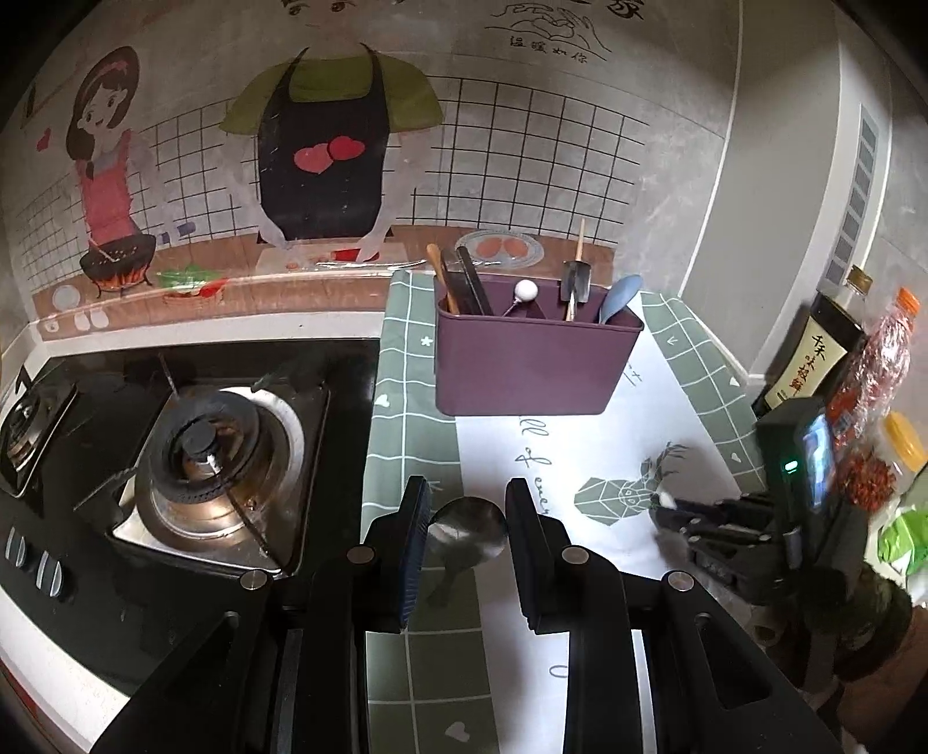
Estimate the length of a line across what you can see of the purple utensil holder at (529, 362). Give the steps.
Actual span ≈ 13.5 cm
Edges: (539, 279), (539, 414)
Span in the image = 414 - 279 = 135 px
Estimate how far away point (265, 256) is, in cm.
39.8
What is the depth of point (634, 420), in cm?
35.8
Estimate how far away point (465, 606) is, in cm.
20.7
